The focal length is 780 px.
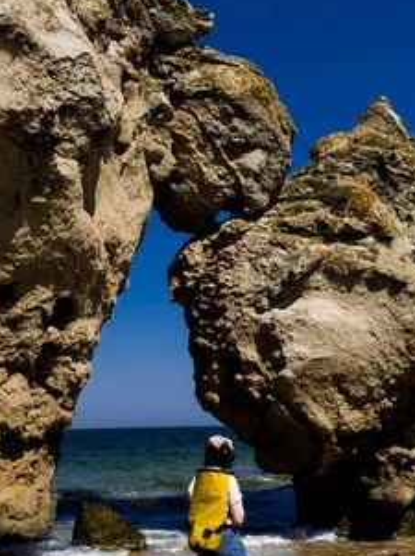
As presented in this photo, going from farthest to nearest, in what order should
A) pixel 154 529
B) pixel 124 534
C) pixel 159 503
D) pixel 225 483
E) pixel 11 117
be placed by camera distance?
pixel 159 503 > pixel 154 529 > pixel 124 534 > pixel 11 117 > pixel 225 483

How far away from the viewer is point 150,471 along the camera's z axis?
38232 millimetres

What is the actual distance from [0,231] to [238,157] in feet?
20.3

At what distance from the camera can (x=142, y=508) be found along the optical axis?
21.8 m

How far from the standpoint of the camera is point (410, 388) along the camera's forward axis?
52.4ft

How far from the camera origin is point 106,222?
13.2 meters

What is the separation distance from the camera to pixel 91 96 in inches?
454

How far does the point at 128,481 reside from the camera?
32.8 metres

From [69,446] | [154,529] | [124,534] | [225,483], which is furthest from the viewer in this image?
[69,446]

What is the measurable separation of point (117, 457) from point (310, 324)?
3970 centimetres

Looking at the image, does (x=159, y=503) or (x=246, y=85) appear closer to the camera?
(x=246, y=85)

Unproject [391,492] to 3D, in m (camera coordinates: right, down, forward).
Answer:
(3.62, 4.24, 15.88)

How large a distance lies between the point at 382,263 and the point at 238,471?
83.9 ft

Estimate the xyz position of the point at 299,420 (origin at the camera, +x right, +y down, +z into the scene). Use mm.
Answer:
(1748, 2719, 15191)

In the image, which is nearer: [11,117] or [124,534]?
[11,117]

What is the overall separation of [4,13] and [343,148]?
30.8 feet

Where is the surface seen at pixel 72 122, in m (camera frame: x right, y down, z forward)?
(-2.01, -2.32, 11.50)

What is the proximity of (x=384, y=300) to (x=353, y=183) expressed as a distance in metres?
2.88

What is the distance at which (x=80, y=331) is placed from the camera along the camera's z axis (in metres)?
12.7

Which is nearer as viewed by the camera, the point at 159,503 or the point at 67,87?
the point at 67,87

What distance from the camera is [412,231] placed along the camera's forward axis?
1738 centimetres

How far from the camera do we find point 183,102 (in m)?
15.5

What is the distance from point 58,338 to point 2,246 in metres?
1.93
